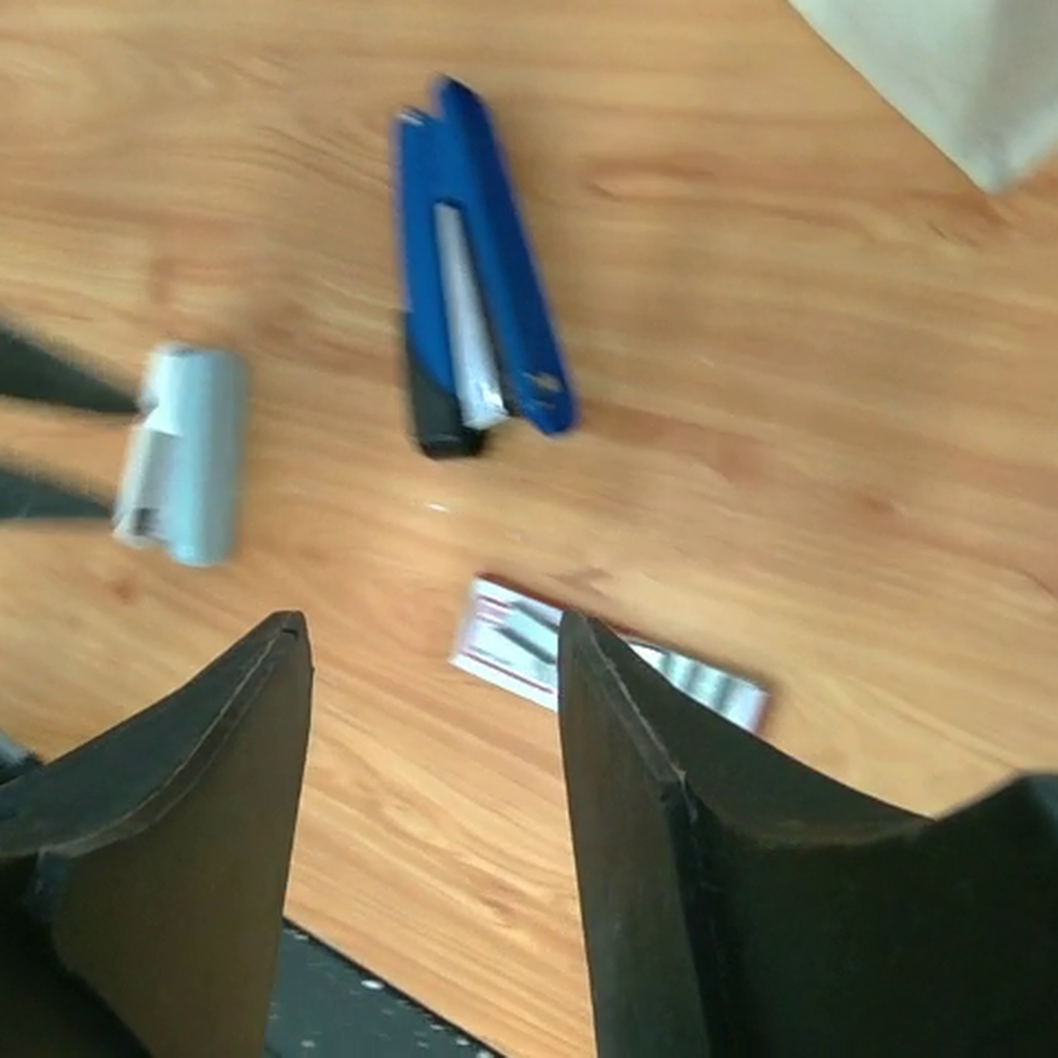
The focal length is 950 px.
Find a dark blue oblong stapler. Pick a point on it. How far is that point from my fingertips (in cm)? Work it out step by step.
Where the fingertips would meet: at (393, 638), depth ≈ 14.9 cm
Dark blue oblong stapler: at (490, 375), depth ≈ 37.6 cm
Ahead = object depth - fingertip depth = 37.6 - 14.9 = 22.7 cm
Right of the fingertips ≈ 2.9 cm
Down from the fingertips ≈ -7.7 cm
Straight-line distance = sqrt(ahead^2 + right^2 + down^2) = sqrt(22.7^2 + 2.9^2 + (-7.7)^2) = 24.1 cm
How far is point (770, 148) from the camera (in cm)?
34.5
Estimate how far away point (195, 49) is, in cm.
49.1
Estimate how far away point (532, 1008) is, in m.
0.389
